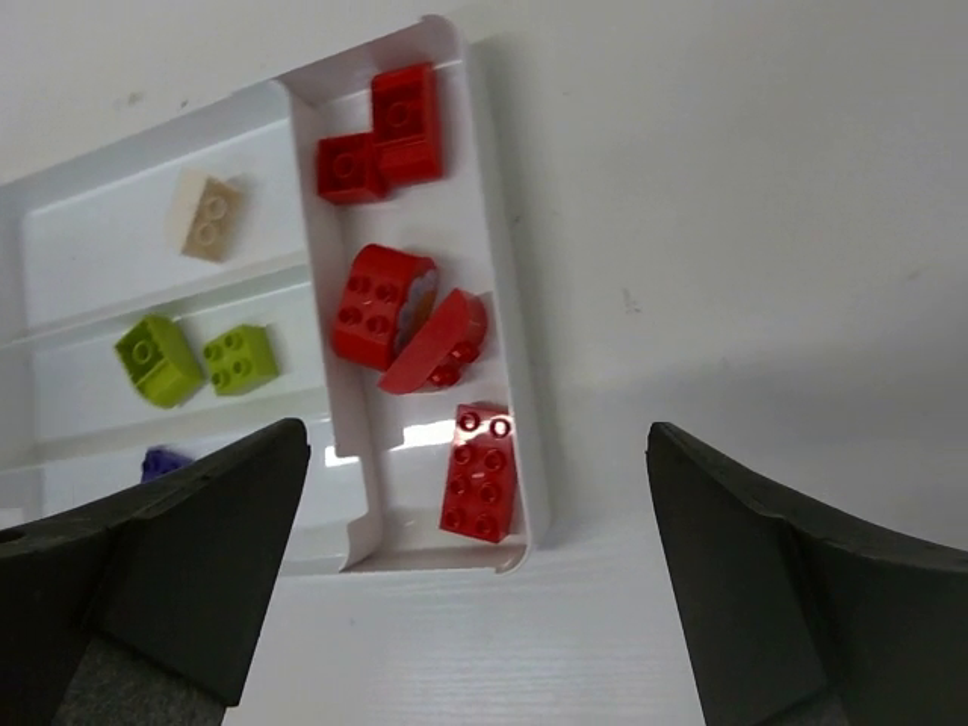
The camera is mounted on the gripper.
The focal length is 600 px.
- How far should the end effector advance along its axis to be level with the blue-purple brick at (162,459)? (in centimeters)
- 10.2 centimeters
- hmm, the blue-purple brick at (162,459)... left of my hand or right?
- left
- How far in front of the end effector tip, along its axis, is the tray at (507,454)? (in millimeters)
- 66 millimeters
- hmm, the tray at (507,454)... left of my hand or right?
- right
